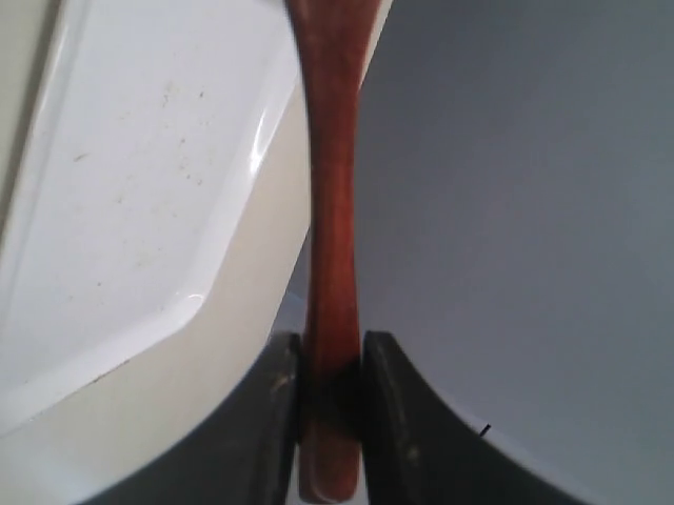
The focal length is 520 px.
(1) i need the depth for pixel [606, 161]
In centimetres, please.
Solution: The depth is 64.8 centimetres.
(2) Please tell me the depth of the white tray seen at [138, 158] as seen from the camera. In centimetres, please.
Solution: Roughly 25.2 centimetres.
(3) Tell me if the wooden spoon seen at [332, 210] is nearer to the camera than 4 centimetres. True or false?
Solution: false
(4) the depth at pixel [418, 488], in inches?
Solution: About 2.4 inches.
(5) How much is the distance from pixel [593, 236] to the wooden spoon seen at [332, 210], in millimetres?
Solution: Around 686 millimetres, point to point.
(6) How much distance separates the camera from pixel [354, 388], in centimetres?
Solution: 10.4 centimetres, roughly.
